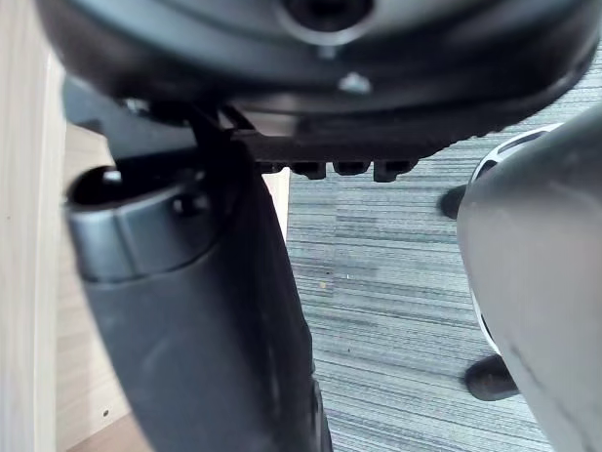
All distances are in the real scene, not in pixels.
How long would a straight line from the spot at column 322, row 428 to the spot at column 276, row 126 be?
8.5 centimetres.
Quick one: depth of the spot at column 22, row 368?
32.4 centimetres.
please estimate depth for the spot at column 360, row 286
65.9 centimetres.
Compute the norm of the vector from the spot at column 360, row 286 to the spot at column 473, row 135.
62.1 centimetres.
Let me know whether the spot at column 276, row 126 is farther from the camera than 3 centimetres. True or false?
True.
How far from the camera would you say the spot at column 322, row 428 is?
8.7 centimetres.
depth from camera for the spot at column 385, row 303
63.7 centimetres.
